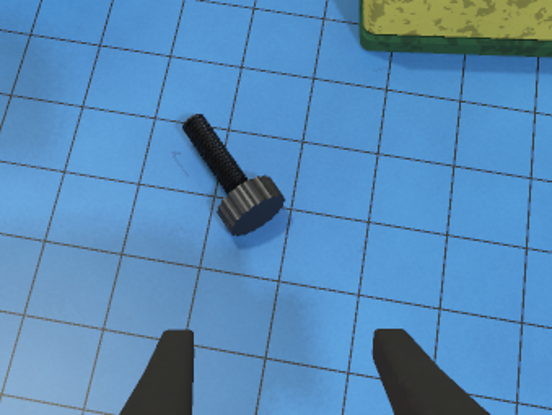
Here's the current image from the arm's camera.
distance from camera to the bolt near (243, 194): 18.3 cm
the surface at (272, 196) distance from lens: 18.4 cm
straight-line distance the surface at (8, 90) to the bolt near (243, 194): 6.9 cm
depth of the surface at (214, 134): 19.5 cm
